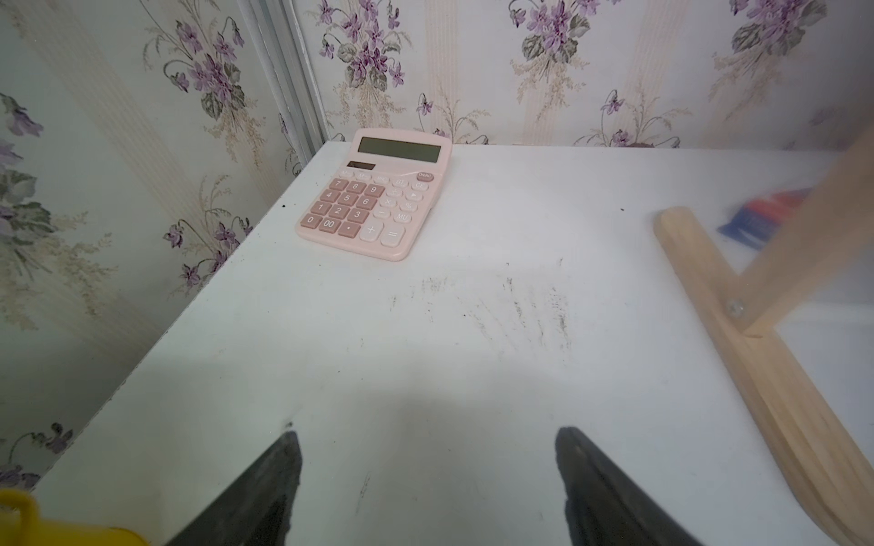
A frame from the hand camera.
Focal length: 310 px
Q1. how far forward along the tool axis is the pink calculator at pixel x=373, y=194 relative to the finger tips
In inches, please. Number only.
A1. 9.5

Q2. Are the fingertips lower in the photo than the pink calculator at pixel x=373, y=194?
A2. yes

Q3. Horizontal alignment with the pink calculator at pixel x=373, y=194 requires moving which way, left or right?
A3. left

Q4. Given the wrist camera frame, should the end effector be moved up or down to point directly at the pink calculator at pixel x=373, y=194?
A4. up

